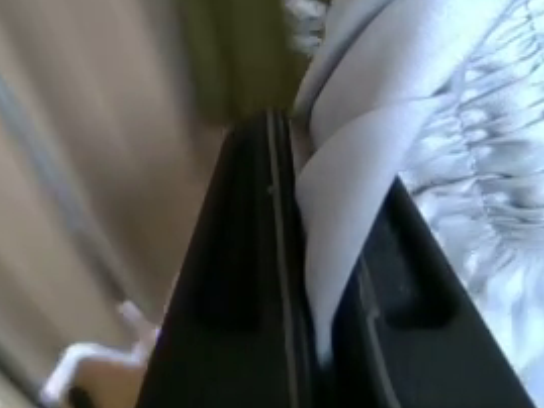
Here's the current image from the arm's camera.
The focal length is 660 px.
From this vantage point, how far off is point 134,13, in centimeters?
80.3 centimeters
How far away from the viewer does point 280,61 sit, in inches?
29.9 inches
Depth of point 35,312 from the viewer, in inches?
45.4 inches
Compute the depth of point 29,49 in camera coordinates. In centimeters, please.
76.5 centimeters
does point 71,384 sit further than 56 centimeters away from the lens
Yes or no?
yes
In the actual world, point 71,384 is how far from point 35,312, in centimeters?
21.2 centimeters
